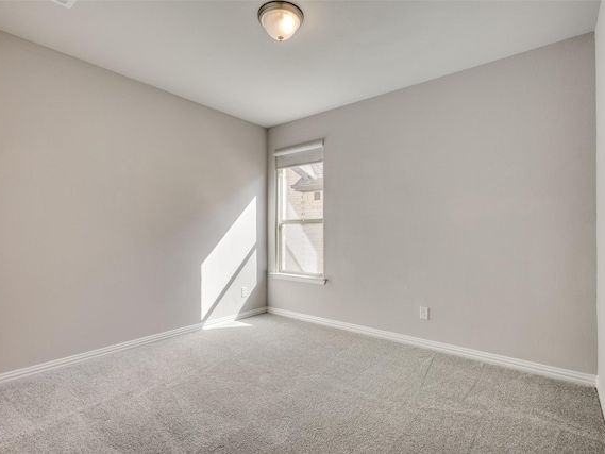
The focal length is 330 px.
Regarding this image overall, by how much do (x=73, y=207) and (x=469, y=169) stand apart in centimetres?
344

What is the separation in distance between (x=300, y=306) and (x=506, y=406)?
2507 millimetres

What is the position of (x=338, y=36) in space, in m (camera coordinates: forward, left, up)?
(2.45, -0.27, 1.43)

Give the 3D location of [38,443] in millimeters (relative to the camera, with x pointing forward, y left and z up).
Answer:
(1780, 1406, -1157)

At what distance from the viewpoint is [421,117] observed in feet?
10.4

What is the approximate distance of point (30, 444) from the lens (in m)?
1.77

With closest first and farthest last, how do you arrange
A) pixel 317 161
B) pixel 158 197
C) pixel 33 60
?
pixel 33 60 < pixel 158 197 < pixel 317 161

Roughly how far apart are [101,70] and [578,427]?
438 centimetres

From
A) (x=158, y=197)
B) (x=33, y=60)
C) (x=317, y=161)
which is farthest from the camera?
(x=317, y=161)

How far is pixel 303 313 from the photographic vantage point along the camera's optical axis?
415 cm

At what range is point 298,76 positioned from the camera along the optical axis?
3.07 m

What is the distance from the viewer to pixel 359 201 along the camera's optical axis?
143 inches

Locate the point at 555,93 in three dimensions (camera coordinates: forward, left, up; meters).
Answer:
(2.46, -1.93, 1.02)

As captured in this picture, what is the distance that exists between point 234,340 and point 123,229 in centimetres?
153

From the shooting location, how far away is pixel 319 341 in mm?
3316

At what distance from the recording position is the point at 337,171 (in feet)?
12.6

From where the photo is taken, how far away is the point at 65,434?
186cm

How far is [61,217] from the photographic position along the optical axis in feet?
9.00

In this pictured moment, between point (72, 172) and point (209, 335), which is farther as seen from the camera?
point (209, 335)

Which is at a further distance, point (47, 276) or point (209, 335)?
point (209, 335)

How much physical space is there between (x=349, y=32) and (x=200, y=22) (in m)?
1.06

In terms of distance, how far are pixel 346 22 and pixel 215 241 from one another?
265 centimetres
